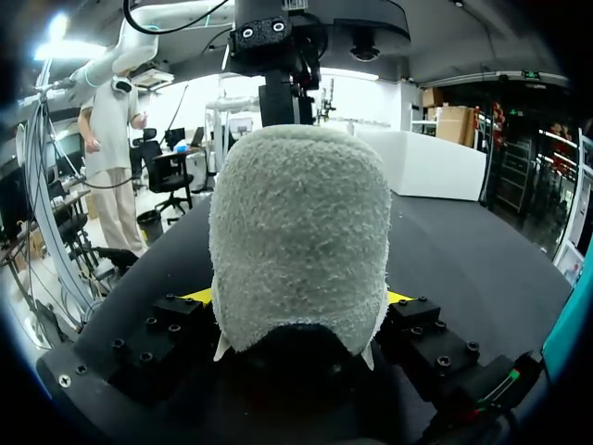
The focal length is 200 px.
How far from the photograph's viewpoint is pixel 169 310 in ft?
0.202

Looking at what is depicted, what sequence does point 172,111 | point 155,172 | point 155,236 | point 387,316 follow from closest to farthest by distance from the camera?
point 387,316, point 155,236, point 155,172, point 172,111

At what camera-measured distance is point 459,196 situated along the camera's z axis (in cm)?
38.2

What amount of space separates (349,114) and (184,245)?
14.824 feet

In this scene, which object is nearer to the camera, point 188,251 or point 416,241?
point 188,251

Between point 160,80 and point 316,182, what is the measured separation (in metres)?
5.528

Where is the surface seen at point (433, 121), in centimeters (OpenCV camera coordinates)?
(283.7, -203.1, 302.4)

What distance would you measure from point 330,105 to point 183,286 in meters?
1.727

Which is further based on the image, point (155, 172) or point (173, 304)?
point (155, 172)

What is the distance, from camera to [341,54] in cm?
327.9

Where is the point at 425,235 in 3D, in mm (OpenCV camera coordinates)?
(179, 23, 232)

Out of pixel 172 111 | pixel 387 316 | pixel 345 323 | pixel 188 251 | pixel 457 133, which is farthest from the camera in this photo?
pixel 172 111

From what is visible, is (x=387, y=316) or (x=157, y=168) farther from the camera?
(x=157, y=168)

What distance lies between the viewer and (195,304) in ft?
0.235

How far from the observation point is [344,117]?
3.834m

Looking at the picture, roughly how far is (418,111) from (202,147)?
16.188 ft

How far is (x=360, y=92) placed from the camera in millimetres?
3695

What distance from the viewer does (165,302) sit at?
6.7 centimetres

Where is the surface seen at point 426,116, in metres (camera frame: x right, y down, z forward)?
(3.221, -2.562, 3.638)

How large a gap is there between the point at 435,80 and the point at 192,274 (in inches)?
215.88

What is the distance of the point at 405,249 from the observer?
202mm

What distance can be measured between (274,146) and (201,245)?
19.3 centimetres

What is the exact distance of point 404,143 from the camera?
1.121 feet
